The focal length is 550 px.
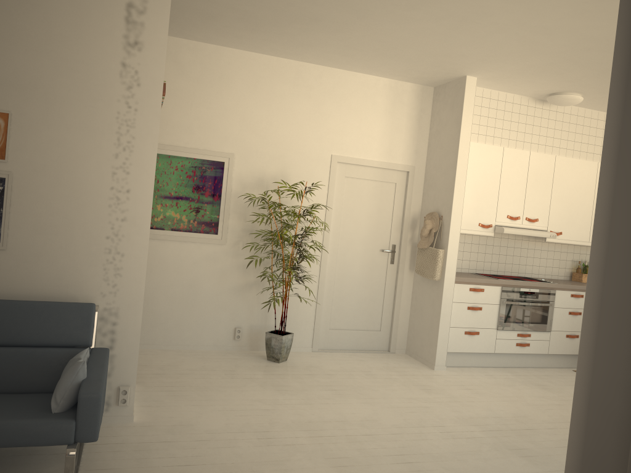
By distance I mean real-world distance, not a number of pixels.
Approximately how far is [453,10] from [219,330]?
3480mm

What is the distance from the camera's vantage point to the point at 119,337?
11.0 feet

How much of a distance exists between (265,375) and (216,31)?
3.00 m

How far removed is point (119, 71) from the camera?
327cm

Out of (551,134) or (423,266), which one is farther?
(551,134)

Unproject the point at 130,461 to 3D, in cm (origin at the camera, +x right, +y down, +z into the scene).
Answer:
(-98, 122, 290)

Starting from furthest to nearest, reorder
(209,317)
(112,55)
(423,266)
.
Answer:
(423,266) → (209,317) → (112,55)

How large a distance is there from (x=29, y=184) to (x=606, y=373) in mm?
3321

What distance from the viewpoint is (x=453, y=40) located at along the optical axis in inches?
171

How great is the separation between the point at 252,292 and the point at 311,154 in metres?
1.50

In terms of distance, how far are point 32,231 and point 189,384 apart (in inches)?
68.0

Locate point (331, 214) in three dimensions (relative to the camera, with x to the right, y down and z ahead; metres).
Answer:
(0.16, -0.18, 5.59)

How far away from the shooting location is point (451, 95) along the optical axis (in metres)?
5.52

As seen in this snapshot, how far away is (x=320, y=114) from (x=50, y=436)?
12.9ft

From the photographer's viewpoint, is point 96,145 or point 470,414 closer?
point 96,145

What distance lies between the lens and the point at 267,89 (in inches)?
209

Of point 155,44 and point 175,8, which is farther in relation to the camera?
point 175,8

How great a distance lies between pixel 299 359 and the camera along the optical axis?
17.3 feet

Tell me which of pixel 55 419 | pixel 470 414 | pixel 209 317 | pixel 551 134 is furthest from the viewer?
pixel 551 134

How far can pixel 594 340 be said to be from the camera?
1.51 feet

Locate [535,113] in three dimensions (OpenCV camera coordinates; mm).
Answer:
(2385, -1294, 5915)

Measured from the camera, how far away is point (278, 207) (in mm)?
5155

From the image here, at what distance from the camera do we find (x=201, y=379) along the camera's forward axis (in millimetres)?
4390
